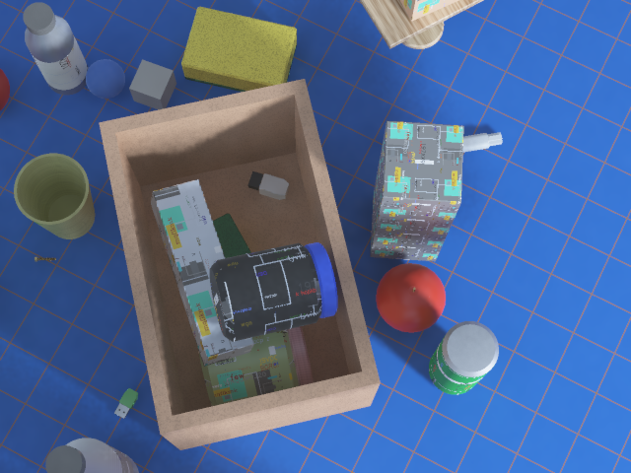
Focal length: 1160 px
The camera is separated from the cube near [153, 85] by 125 centimeters.
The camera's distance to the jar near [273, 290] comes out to 103 centimeters.
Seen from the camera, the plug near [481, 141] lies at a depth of 126 centimeters.
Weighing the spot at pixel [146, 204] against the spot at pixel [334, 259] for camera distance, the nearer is the spot at pixel [334, 259].
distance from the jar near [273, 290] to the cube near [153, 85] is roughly 34 centimeters
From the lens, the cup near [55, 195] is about 124 centimeters away.
